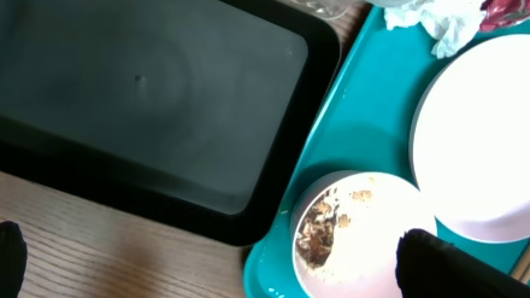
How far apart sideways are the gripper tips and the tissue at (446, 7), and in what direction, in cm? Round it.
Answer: 19 centimeters right.
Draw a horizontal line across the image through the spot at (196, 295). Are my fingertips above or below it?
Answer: Above.
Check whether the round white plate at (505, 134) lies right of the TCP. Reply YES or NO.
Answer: YES.
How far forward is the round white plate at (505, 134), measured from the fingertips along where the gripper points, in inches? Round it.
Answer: 9 inches.
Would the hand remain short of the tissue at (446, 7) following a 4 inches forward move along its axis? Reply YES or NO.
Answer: YES.
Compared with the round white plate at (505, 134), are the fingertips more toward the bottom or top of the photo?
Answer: Bottom.
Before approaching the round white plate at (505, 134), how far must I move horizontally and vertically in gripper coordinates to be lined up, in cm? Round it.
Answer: 27 centimeters right / 11 centimeters down.
